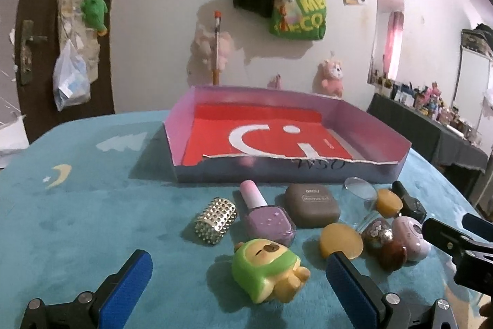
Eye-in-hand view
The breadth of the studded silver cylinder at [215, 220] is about 2.4 cm.
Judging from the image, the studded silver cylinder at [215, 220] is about 3.9 cm long.
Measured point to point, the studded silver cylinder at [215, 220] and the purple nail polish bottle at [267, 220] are 4.0 cm apart.
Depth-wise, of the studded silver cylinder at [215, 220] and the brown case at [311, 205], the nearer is the studded silver cylinder.
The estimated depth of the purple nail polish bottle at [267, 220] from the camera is 16.1 cm.
